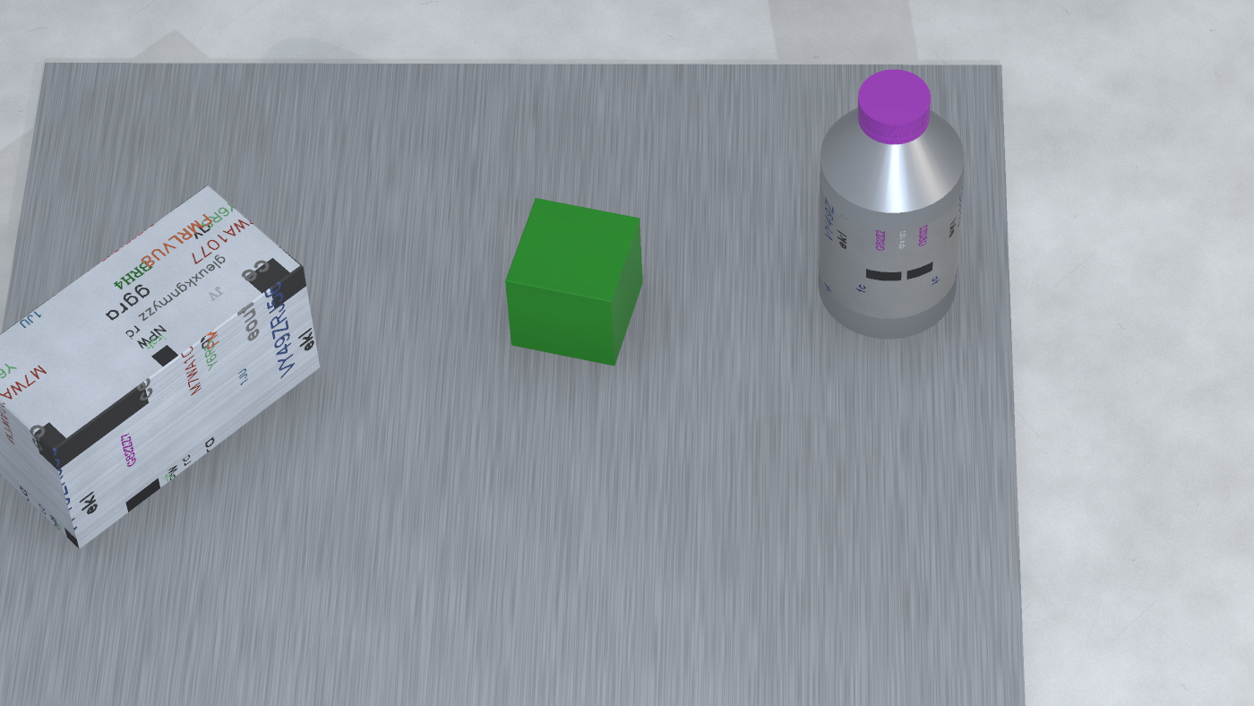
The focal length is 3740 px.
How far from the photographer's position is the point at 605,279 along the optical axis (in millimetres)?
1599

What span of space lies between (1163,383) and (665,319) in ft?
0.718

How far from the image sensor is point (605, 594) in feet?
5.117

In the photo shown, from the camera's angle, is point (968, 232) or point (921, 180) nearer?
point (921, 180)

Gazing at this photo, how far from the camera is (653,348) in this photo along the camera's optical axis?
1634mm

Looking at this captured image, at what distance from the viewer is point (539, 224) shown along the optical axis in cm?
161.8

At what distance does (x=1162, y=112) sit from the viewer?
170.8 centimetres

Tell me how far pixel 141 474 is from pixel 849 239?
1.036ft

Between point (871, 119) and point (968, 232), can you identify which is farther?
point (968, 232)

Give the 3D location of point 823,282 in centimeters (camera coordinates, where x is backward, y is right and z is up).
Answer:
(-163.3, 8.6, 3.1)

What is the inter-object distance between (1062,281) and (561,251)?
0.739 ft

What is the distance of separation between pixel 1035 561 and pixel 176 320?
373 mm

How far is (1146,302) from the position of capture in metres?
1.644

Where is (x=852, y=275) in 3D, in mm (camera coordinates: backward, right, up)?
(-1605, 97, 33)

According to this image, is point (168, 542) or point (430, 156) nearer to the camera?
point (168, 542)

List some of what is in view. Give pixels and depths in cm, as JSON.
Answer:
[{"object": "cube", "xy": [574, 281], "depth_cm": 159.8}]

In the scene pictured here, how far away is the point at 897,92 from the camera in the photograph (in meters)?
1.550

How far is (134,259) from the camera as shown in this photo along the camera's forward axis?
5.182ft
